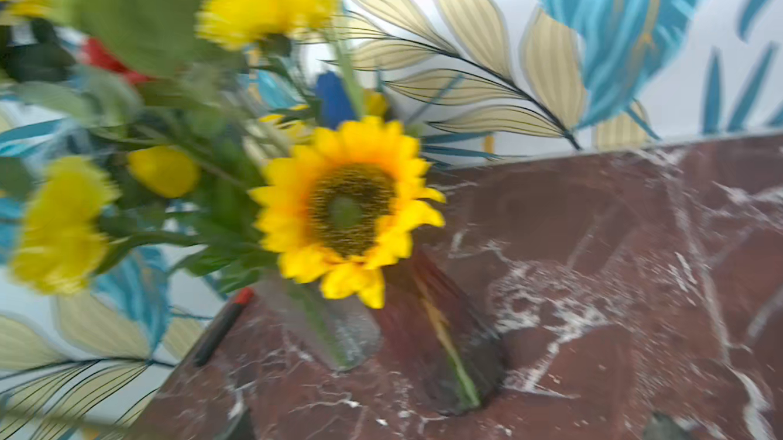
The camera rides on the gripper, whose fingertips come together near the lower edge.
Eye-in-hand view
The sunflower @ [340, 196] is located 15.6cm from the end effector's fingertips.
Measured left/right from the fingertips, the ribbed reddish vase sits 0.6cm to the left.
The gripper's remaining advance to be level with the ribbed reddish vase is 20.5cm.
